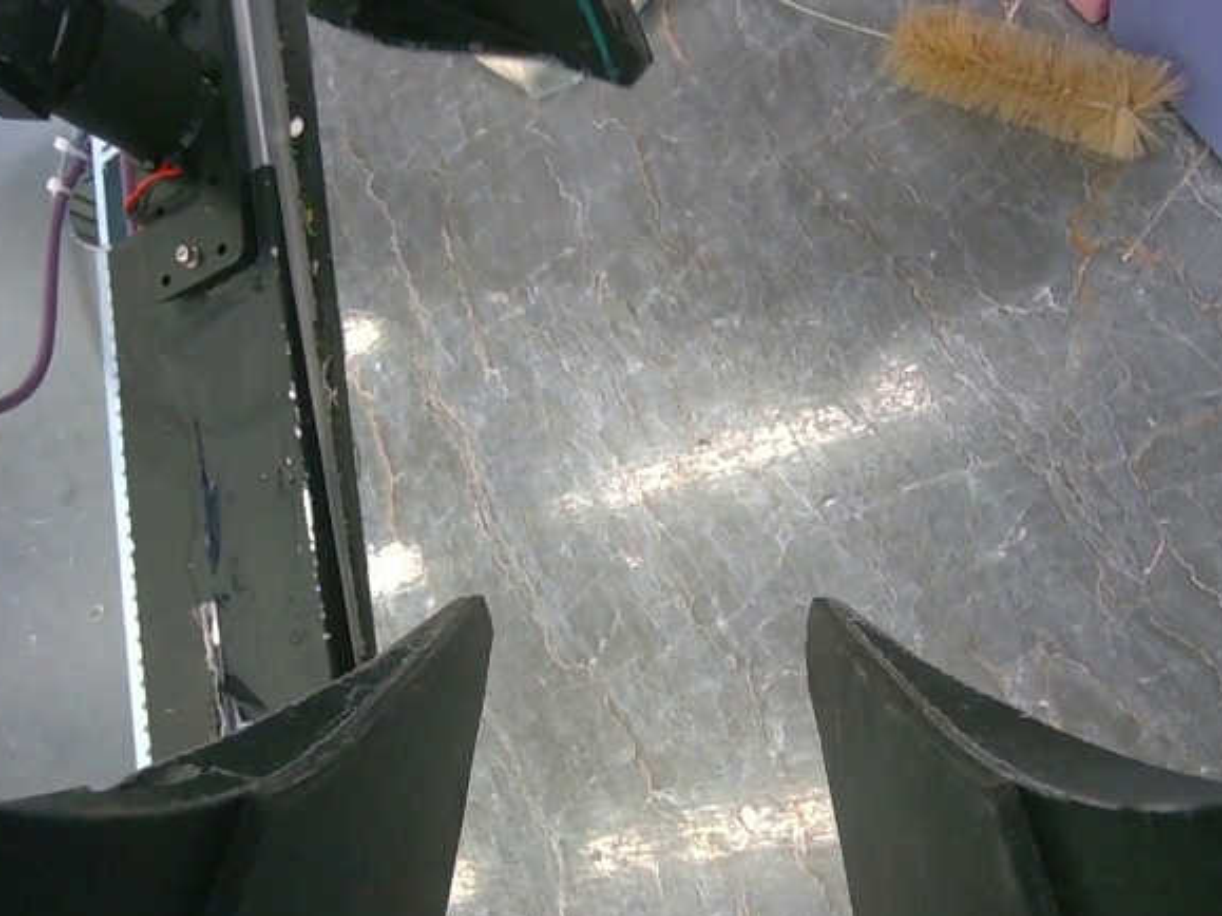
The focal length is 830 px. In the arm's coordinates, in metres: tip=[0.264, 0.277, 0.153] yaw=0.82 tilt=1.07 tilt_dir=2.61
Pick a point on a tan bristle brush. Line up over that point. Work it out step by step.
Tan bristle brush: at (1094, 96)
Spot straight below the gripper: (805, 631)
Error right in the picture ≈ 0.098 m
Error up in the picture ≈ 0.153 m
Picture right, in the arm's axes = (cos(yaw), sin(yaw)) = (cos(0.82), sin(0.82)) = (0.682, 0.731)
Picture up, in the arm's axes = (-sin(yaw), cos(yaw)) = (-0.731, 0.682)
Move = error right × picture right + error up × picture up = 0.098 × (0.682, 0.731) + 0.153 × (-0.731, 0.682) = (-0.045, 0.176) m
Goal = tip + move = (0.264, 0.277) + (-0.045, 0.176) = (0.219, 0.453) m
Length of the move = √((-0.045)² + 0.176²) = 0.182 m
Lined up before the move (within 0.02 m)? 0.182 ≥ 0.02, so no
